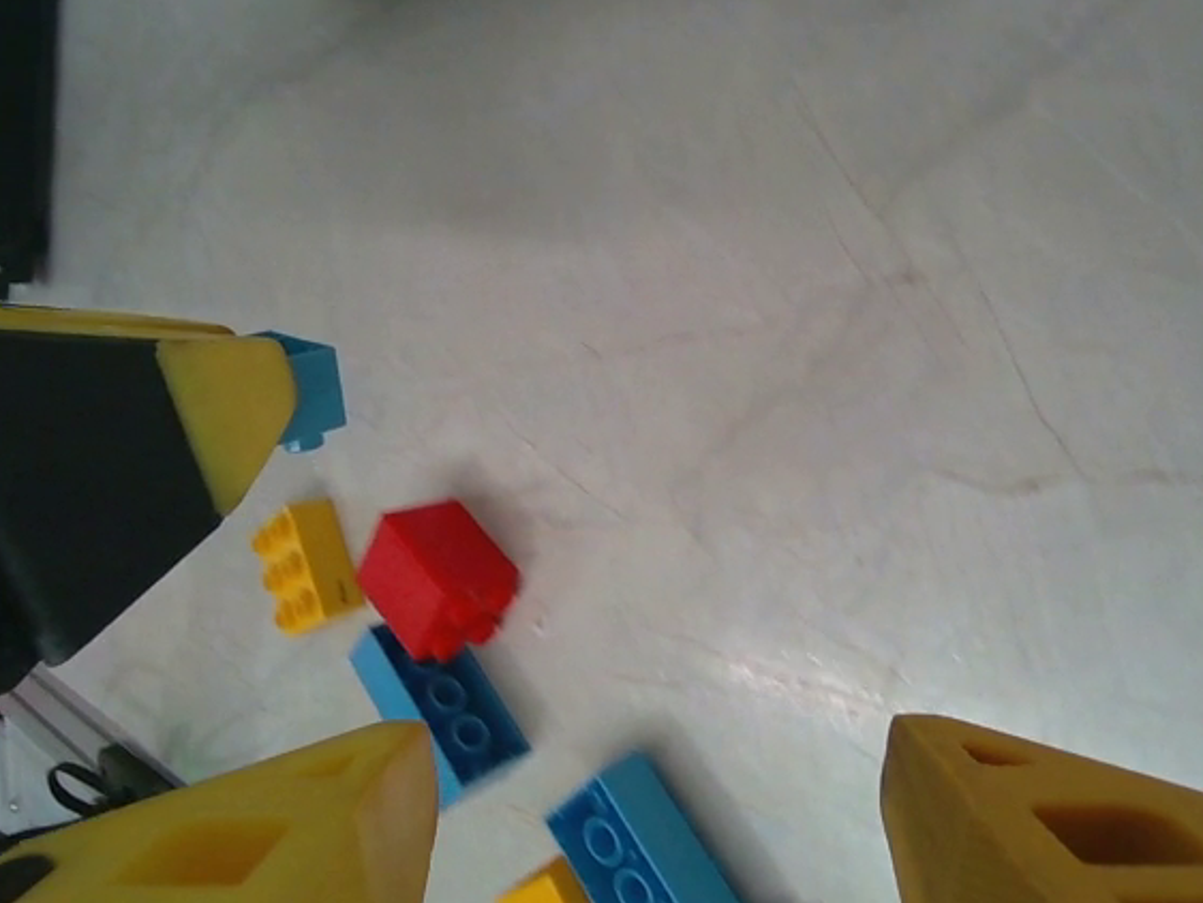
Toward the long blue studded brick @ (660, 893): must the small blue brick @ (474, 732) shift left or right in the frame?

right

Which horizontal direction in the frame leads the long blue studded brick @ (660, 893) to the yellow lego @ (307, 568)?

left

Which is it in the photo: is the long blue studded brick @ (660, 893) up or down from the yellow lego @ (307, 568)?

down

With fingers that open to 20 mm, is the yellow lego @ (307, 568) too wide for the gripper to close around it?

yes

